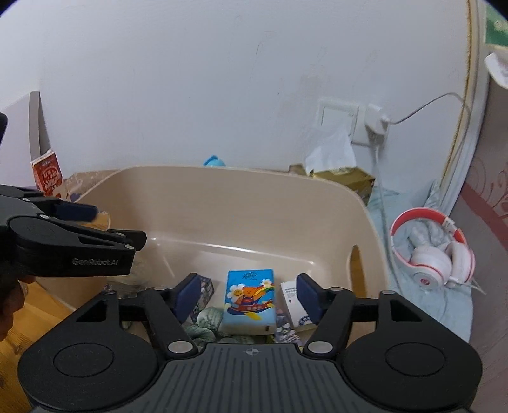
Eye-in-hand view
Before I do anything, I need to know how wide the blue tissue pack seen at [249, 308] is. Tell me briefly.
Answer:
0.046 m or so.
